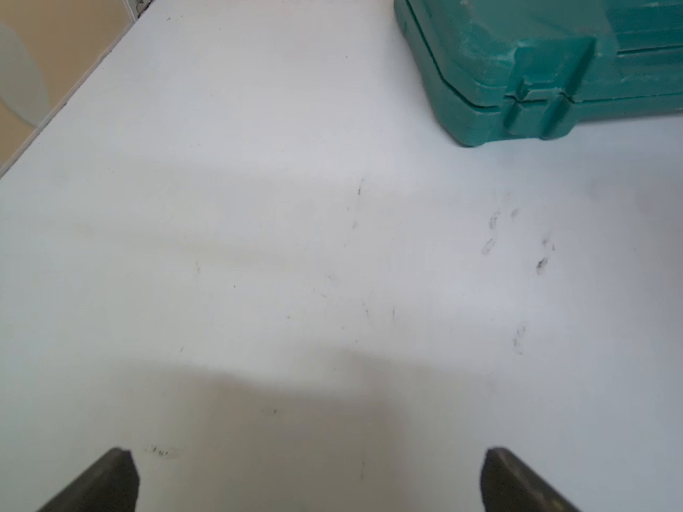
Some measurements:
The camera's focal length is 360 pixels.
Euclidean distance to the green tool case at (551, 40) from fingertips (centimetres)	20.1
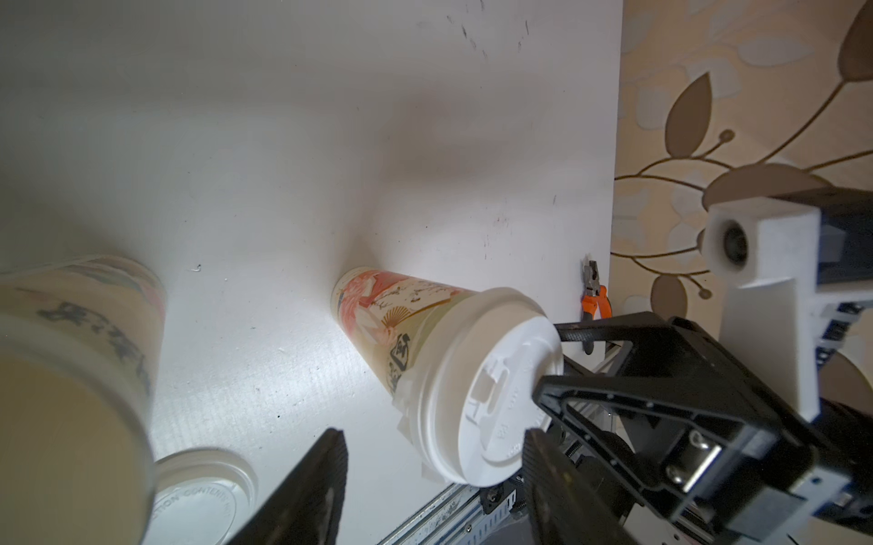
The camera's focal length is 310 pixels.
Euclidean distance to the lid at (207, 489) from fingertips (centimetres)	22.4
